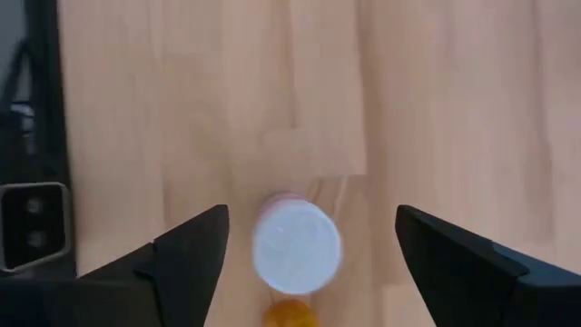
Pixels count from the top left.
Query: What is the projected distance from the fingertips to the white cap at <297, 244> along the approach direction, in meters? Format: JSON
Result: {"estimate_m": 0.008}
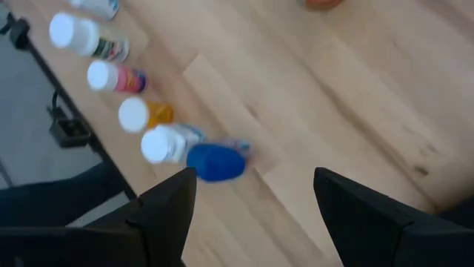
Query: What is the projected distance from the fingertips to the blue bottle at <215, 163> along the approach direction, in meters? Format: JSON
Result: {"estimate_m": 0.130}
